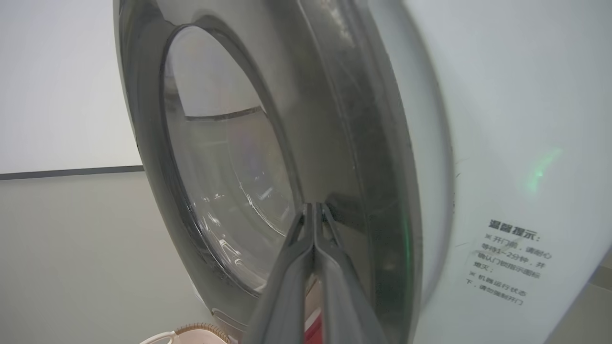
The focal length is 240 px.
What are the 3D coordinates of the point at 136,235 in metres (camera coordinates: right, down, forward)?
(-0.679, 0.253, 0.926)

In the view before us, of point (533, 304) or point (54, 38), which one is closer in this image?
point (533, 304)

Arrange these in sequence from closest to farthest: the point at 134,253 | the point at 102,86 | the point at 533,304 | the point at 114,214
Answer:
1. the point at 533,304
2. the point at 134,253
3. the point at 114,214
4. the point at 102,86

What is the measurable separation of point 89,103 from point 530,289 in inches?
74.42

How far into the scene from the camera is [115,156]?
1474 mm

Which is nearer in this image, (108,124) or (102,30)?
(102,30)

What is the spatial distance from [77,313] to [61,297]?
111 mm

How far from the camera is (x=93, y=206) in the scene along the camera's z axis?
1.15 m

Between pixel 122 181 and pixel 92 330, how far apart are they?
1.12 meters

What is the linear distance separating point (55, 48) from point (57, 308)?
53.01 inches

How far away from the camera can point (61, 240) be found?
0.90 metres

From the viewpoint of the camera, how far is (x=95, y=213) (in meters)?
1.09

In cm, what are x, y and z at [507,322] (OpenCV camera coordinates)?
(10.5, 7.8, 11.6)

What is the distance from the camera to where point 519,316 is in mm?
113

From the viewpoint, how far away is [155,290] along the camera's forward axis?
2.217ft

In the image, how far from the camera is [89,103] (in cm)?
132.0

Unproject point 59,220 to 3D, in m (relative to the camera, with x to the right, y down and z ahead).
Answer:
(-1.140, 0.217, 1.028)

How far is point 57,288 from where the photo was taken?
2.212 feet

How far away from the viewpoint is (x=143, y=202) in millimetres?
1184

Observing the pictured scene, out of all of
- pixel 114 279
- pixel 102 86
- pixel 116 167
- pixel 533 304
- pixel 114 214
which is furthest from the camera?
pixel 116 167

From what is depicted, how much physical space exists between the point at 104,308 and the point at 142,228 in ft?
1.35

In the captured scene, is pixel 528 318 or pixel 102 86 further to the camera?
pixel 102 86

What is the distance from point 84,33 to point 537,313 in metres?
1.86
